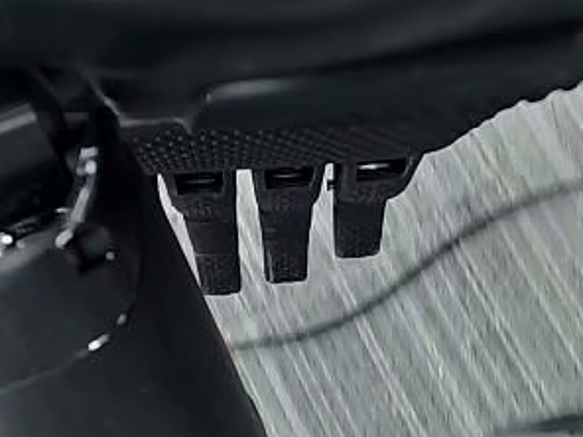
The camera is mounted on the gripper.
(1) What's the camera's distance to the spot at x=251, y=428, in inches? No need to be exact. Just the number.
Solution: 3
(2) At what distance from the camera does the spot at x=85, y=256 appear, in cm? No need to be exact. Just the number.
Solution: 6
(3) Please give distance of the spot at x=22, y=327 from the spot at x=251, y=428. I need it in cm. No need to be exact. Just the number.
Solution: 4
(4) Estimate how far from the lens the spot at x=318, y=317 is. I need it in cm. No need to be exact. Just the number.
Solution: 66
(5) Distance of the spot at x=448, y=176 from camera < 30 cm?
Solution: No
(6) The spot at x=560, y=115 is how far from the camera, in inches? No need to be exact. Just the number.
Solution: 25
